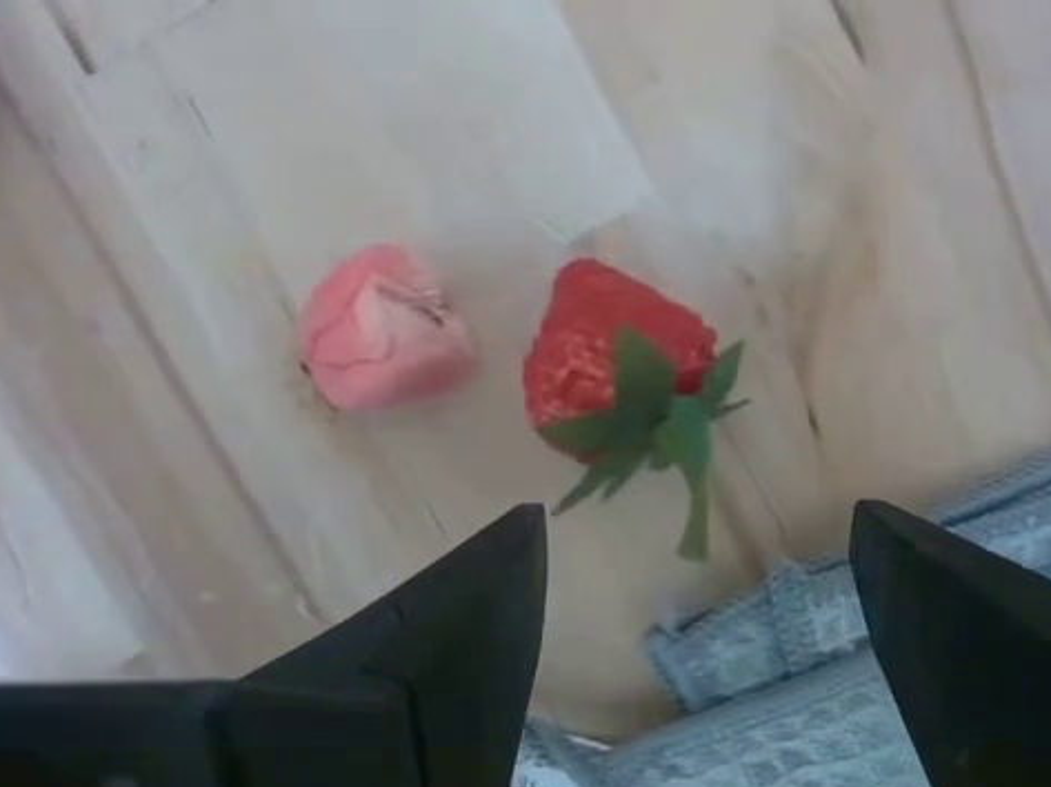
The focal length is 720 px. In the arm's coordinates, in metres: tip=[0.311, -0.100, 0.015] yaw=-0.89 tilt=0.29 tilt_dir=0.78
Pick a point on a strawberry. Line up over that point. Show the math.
Strawberry: at (621, 365)
Spot straight below the gripper: (692, 488)
Error right in the picture ≈ -0.013 m
Error up in the picture ≈ 0.024 m
Picture right, in the arm's axes = (cos(yaw), sin(yaw)) = (cos(-0.89), sin(-0.89)) = (0.629, -0.777)
Picture up, in the arm's axes = (-sin(yaw), cos(yaw)) = (0.777, 0.629)
Move = error right × picture right + error up × picture up = -0.013 × (0.629, -0.777) + 0.024 × (0.777, 0.629) = (0.010, 0.025) m
Target = tip + move = (0.311, -0.100) + (0.010, 0.025) = (0.321, -0.075) m
Distance to move = √(0.010² + 0.025²) = 0.027 m
Lined up already (within 0.02 m)? 0.027 ≥ 0.02, so no
